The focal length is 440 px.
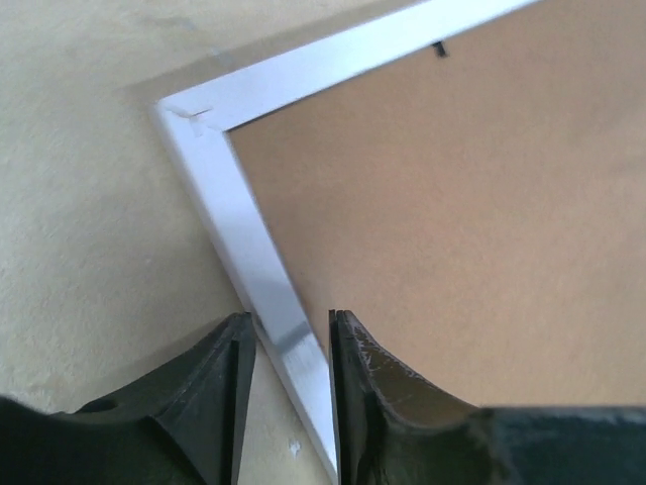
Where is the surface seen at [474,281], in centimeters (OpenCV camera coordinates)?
(7.2, 1.8, 20.7)

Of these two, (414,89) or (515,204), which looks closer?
(414,89)

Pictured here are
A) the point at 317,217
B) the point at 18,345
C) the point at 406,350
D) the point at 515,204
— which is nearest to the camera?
the point at 18,345

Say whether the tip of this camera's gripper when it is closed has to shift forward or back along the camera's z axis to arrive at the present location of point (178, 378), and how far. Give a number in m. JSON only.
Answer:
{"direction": "back", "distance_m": 0.062}

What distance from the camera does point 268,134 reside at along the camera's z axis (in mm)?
150

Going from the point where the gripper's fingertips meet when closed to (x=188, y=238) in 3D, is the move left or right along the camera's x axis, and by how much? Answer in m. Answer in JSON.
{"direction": "left", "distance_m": 0.034}

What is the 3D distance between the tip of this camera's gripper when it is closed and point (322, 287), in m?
0.023

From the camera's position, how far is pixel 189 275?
0.145 m

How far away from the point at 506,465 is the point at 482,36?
20.4 centimetres

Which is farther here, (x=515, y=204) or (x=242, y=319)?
(x=515, y=204)

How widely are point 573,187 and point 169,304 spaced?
0.710 feet

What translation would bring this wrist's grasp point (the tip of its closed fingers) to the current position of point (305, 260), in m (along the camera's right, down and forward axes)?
(0.004, -0.020, 0.013)

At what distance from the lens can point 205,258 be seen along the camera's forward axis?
0.147m

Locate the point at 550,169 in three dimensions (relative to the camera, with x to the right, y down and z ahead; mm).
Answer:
(118, -38, 226)

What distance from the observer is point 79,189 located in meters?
0.126

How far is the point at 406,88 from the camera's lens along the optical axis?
0.176 metres

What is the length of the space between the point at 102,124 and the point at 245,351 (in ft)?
0.263

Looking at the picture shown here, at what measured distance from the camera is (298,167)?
156 mm

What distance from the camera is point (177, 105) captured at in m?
0.135

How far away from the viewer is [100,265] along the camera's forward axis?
0.131 metres

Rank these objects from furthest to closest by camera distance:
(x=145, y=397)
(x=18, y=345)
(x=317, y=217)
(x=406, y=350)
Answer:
(x=406, y=350), (x=317, y=217), (x=18, y=345), (x=145, y=397)

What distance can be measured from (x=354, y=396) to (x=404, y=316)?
93 millimetres

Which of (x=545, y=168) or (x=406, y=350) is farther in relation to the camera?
(x=545, y=168)

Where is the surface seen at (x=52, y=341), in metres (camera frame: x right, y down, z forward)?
(-0.081, 0.029, 0.127)

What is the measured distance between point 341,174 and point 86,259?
9.1 centimetres

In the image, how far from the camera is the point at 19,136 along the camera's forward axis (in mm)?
118

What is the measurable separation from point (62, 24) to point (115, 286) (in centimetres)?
7.7
